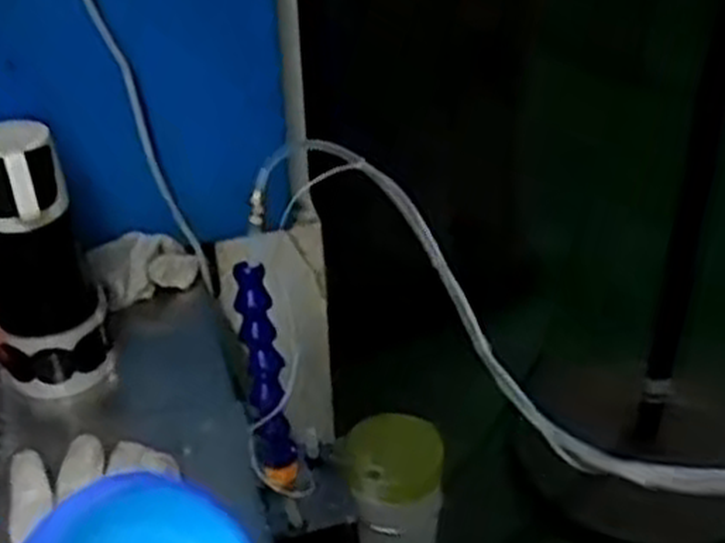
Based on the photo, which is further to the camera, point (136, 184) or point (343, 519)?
point (136, 184)

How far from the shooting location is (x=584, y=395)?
1730 mm

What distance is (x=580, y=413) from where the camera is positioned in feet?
5.762

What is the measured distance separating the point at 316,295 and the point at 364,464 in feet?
0.844

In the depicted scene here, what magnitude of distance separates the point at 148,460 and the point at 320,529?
133 millimetres

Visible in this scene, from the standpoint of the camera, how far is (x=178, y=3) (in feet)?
2.804

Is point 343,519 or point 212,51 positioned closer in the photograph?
point 343,519

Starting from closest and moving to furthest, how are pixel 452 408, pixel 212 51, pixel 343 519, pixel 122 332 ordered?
pixel 343 519, pixel 122 332, pixel 212 51, pixel 452 408

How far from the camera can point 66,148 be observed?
0.803 metres

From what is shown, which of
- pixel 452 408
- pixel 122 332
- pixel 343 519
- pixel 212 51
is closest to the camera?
pixel 343 519

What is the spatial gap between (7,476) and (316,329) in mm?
364

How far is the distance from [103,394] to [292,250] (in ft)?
0.751

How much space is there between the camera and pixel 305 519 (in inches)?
27.94

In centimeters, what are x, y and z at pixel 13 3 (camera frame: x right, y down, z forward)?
(-25.5, -19.6, 71.7)

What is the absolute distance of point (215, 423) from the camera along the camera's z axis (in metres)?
0.733

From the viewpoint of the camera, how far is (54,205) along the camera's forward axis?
0.657 m

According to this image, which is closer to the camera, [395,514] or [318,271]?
[395,514]

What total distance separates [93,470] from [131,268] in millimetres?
213

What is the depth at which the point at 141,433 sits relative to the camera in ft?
2.364

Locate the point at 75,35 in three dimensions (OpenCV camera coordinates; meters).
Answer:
(-0.213, -0.175, 0.728)

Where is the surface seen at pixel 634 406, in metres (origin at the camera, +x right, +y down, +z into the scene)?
(0.477, 0.238, 1.721)

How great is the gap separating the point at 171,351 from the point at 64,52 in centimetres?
24.9

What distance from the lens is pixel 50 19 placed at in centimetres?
72.3
